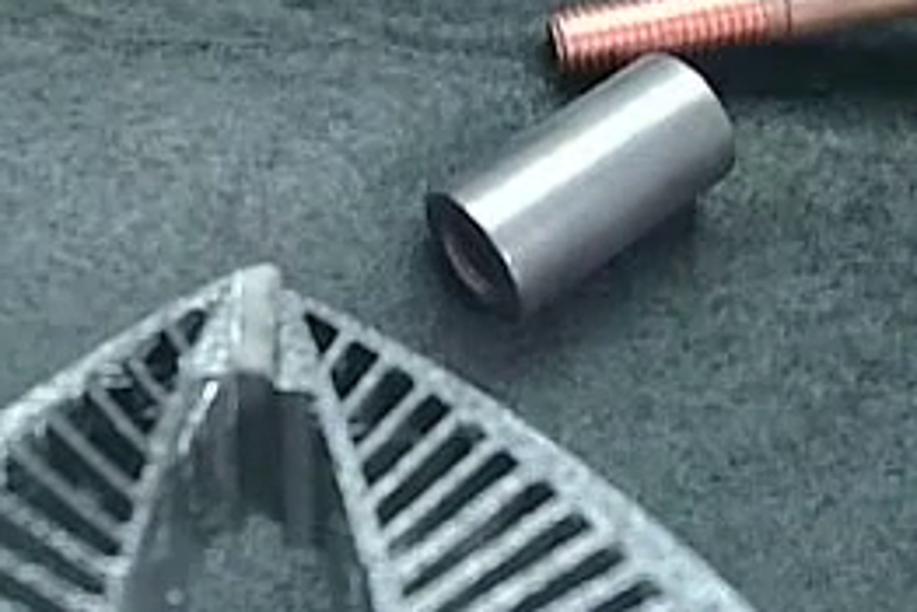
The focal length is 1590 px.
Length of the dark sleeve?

3.7 cm

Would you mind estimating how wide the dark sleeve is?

1.7 cm

